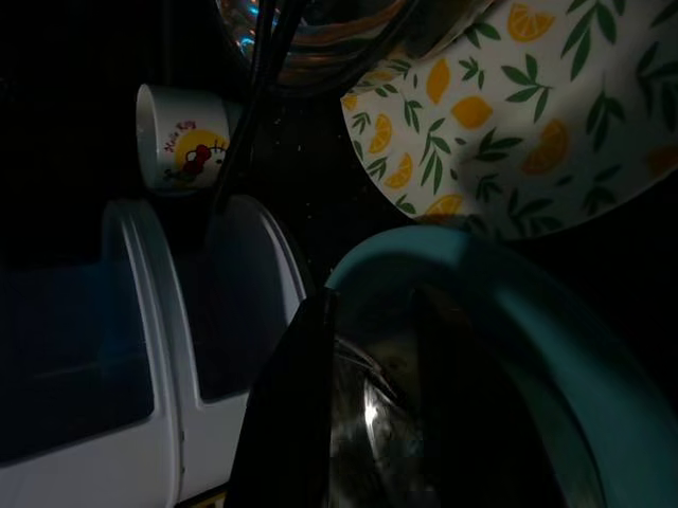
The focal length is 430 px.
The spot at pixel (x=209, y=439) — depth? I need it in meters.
0.262 m.
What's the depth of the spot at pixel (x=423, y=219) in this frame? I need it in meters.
0.195 m.
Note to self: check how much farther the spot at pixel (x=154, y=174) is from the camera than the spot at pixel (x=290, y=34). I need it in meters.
0.180 m.
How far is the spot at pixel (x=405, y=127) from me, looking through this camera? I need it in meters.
0.204 m.
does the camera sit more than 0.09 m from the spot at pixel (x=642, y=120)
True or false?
True.
